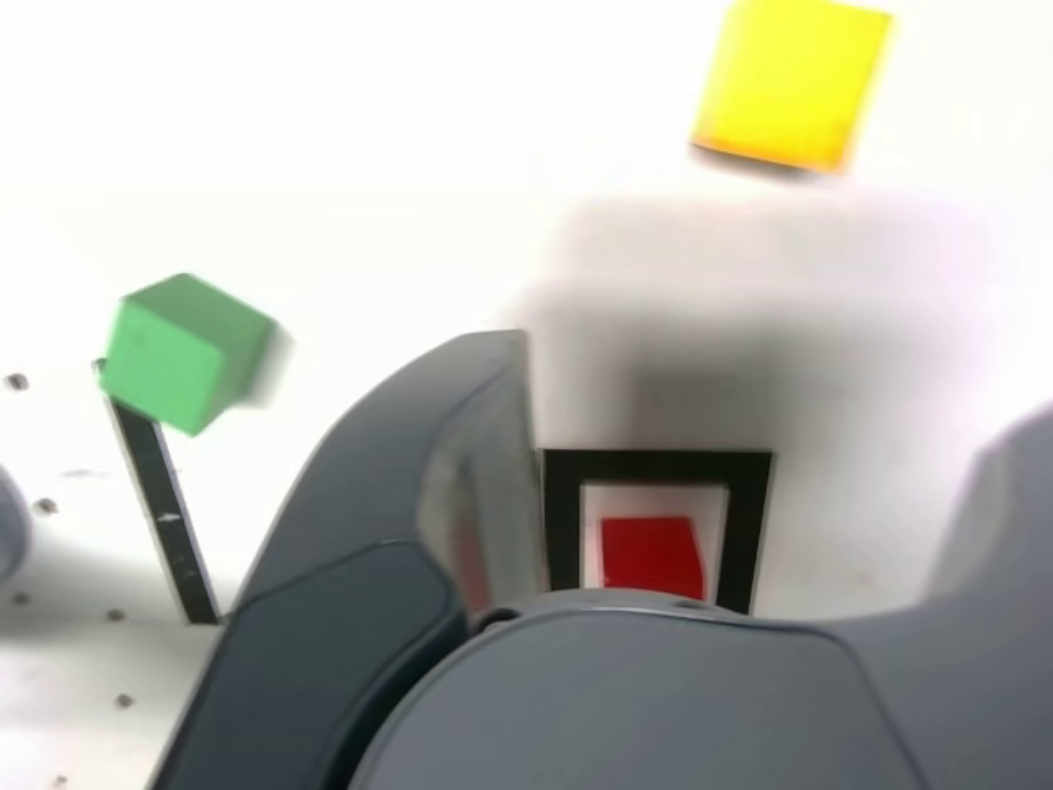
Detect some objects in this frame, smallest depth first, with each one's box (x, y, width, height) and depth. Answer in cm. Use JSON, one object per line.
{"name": "yellow cube", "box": [693, 0, 199, 171], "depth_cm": 17.3}
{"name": "green cube", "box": [100, 273, 175, 163], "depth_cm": 22.3}
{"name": "red cube", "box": [601, 517, 105, 84], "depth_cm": 26.4}

